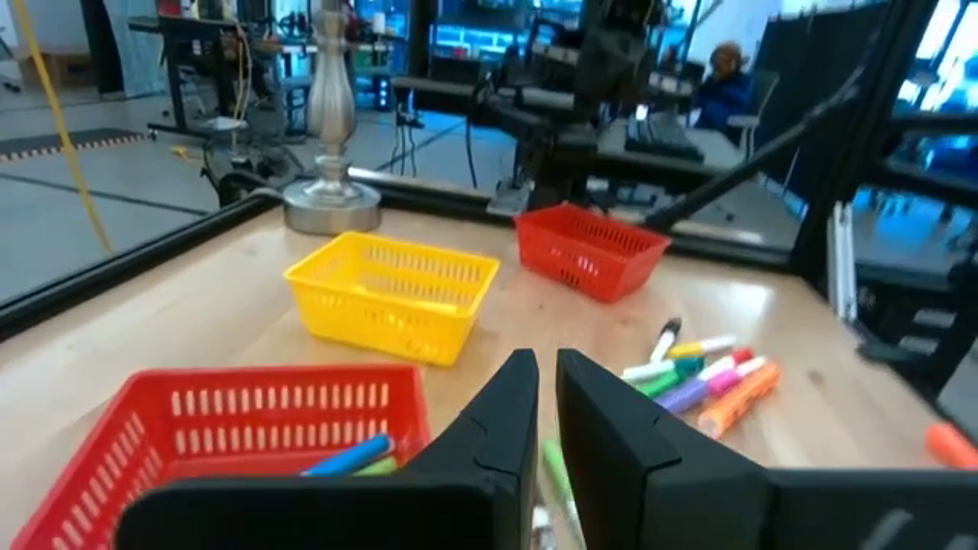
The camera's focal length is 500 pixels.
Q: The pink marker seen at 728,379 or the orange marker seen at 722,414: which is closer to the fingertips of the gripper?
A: orange marker
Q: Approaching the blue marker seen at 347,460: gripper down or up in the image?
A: down
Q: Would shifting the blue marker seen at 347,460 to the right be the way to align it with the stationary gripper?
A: Yep.
